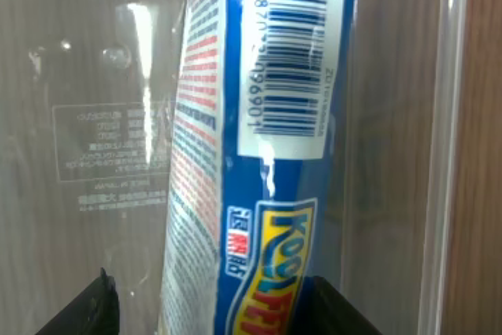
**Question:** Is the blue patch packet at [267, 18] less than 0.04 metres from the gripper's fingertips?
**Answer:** no

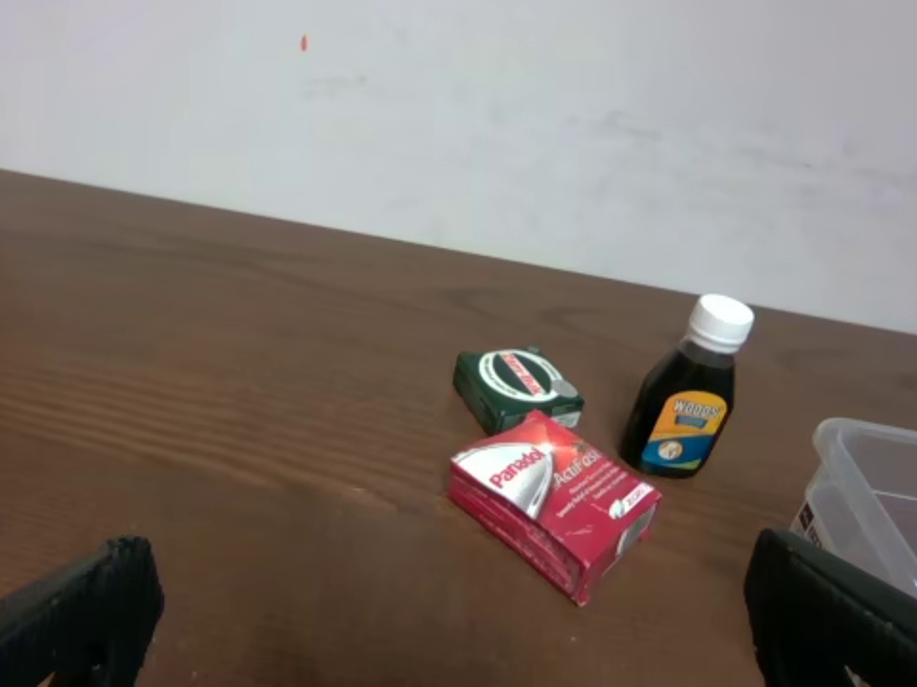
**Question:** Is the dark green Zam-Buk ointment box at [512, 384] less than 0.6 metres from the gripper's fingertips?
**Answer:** yes

